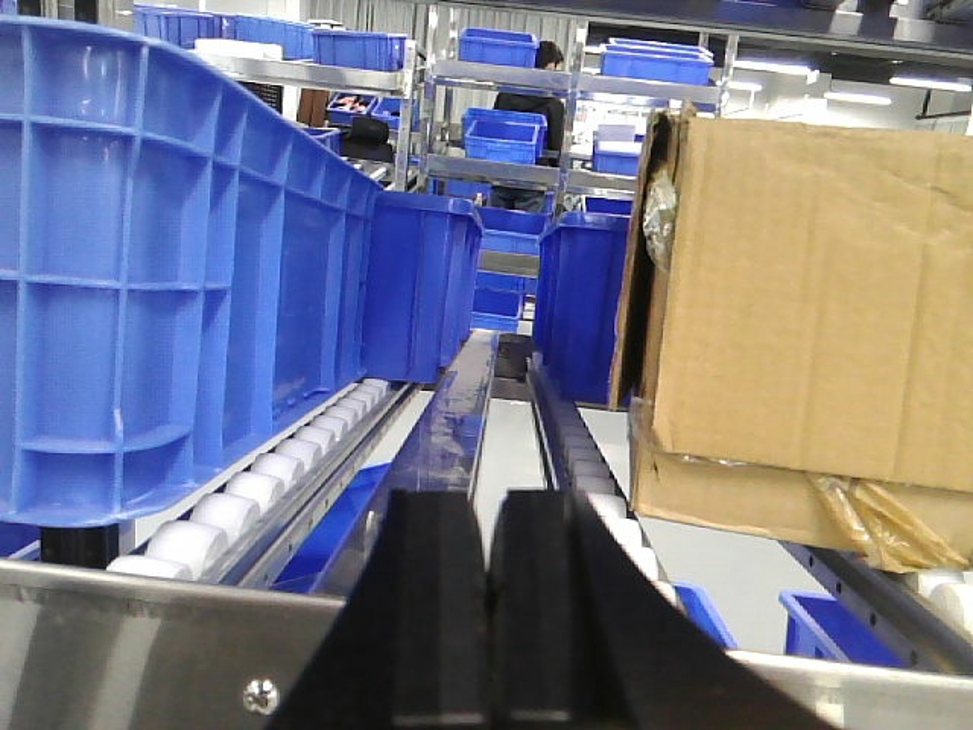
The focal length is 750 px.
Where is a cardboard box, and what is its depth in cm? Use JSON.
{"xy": [806, 336], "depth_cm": 34.3}
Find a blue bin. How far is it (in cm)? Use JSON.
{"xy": [169, 274], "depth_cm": 27.4}
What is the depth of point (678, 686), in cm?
7.0
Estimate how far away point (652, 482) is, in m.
0.368
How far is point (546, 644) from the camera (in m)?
0.082
